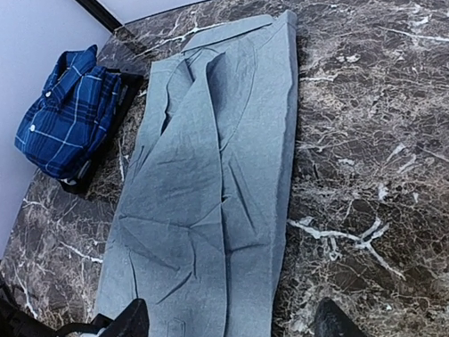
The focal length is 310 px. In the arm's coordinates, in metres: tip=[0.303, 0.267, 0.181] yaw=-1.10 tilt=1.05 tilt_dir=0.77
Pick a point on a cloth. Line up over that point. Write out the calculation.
Cloth: pixel (196, 245)
Going straight down, the gripper lands at: (329, 312)
Offset right in the picture ≈ -0.128 m
Offset up in the picture ≈ 0.075 m
Picture right, in the arm's axes = (cos(yaw), sin(yaw)) = (cos(-1.10), sin(-1.10)) = (0.454, -0.891)
Picture up, in the arm's axes = (-sin(yaw), cos(yaw)) = (0.891, 0.454)
Move = offset right · picture right + offset up · picture up = -0.128 · (0.454, -0.891) + 0.075 · (0.891, 0.454) = (0.009, 0.148) m
New position = tip + move = (0.303, 0.267) + (0.009, 0.148) = (0.312, 0.415) m
Distance to move = √(0.009² + 0.148²) = 0.148 m
Lined up before moving (within 0.02 m)? 0.148 ≥ 0.02, so no
